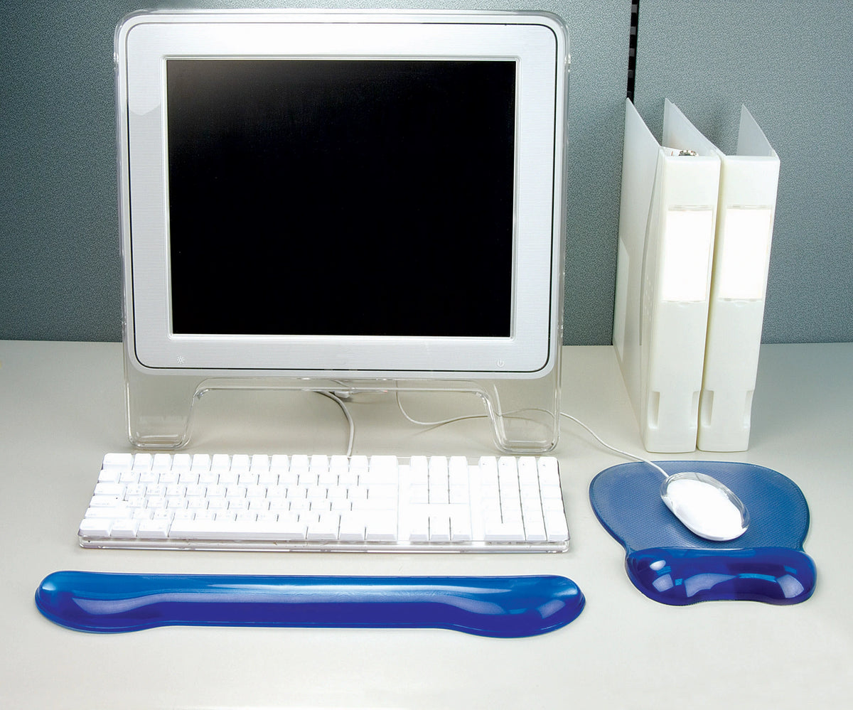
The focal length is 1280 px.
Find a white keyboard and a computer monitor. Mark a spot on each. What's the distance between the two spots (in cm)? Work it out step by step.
White keyboard: at (328, 504), depth ≈ 117.7 cm
Computer monitor: at (341, 192), depth ≈ 126.9 cm
Offset in the image plane ≈ 29.8 cm
Depth offset = 126.9 - 117.7 = 9.2 cm
Total distance = sqrt(offset in the image plane^2 + depth offset^2) = sqrt(29.8^2 + 9.2^2) = 31.2 cm
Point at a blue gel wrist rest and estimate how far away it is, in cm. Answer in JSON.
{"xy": [308, 600], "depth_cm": 107.8}
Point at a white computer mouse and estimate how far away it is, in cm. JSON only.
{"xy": [704, 506], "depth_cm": 118.1}
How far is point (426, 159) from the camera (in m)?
1.260
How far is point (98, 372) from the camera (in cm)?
153.1
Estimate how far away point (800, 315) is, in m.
1.623
